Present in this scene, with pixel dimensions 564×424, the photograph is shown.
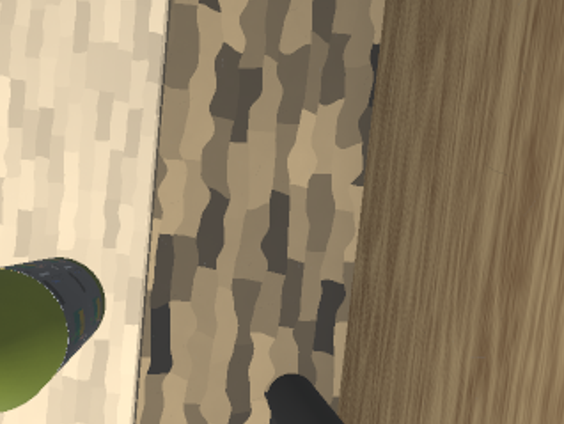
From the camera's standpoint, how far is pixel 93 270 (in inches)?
13.66

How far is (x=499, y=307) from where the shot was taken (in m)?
0.549

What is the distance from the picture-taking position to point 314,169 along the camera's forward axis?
1.000 meters

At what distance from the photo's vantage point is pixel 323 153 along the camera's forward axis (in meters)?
1.004

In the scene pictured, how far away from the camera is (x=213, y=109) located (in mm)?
973
